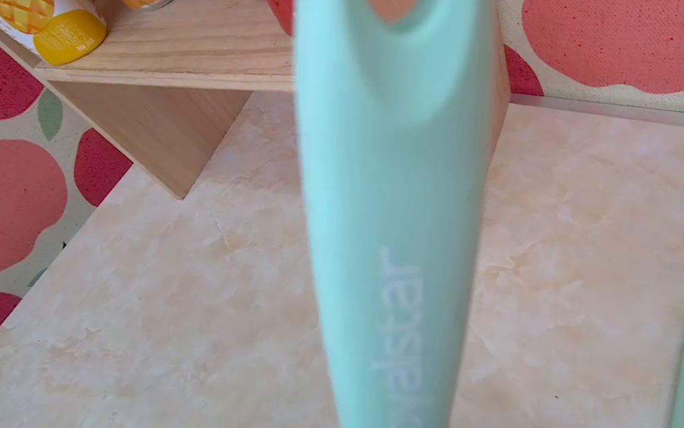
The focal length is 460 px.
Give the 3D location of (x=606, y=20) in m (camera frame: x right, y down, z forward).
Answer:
(0.242, -0.164, 0.391)

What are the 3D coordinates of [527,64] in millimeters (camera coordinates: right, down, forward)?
(200, -150, 470)

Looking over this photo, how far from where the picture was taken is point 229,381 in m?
0.454

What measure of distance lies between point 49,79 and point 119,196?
23.9 cm

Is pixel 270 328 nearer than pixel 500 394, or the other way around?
pixel 500 394

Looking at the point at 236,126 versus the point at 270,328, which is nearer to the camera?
the point at 270,328

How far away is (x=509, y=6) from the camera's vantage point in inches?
16.88

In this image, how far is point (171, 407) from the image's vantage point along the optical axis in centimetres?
46.7

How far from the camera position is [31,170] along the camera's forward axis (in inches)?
26.84

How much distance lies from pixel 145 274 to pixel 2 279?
0.251m

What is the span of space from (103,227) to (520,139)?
0.553 m

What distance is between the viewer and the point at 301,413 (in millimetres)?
408

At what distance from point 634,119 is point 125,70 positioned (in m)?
0.458

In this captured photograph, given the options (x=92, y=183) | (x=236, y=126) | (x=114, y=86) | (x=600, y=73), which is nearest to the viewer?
(x=600, y=73)

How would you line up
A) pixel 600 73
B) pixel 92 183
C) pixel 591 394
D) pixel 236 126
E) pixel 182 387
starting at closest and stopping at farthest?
pixel 591 394
pixel 600 73
pixel 182 387
pixel 236 126
pixel 92 183

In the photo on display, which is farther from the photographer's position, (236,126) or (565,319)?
(236,126)

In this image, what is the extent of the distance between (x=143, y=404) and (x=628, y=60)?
0.563 metres

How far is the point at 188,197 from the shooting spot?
2.053 ft

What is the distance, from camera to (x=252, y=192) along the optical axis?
58.0 centimetres

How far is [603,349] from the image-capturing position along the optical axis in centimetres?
33.1

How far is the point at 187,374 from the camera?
48.0cm

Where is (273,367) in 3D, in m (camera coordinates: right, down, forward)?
(-0.060, 0.132, 0.443)

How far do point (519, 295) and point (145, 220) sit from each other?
482 millimetres
